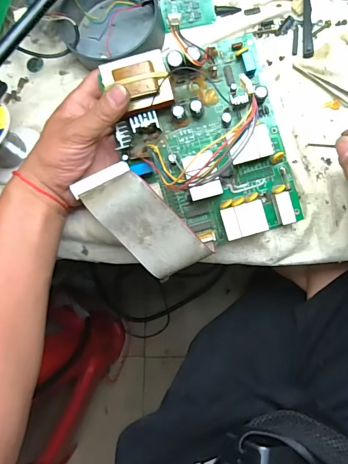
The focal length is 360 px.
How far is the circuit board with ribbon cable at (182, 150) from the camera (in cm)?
33.9
